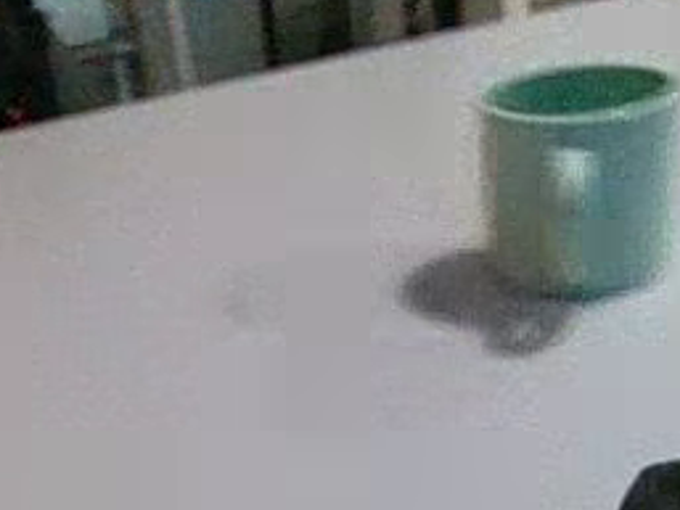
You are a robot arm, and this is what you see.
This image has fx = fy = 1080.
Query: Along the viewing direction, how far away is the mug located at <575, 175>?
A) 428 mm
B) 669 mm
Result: A
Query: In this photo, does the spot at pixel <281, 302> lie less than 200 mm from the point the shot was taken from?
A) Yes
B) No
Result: B
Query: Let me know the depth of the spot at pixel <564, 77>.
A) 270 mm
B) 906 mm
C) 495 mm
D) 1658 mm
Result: C
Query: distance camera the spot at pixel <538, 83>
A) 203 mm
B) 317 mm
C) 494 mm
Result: C
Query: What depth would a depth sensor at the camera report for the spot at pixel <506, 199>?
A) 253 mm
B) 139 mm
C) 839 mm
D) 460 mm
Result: D
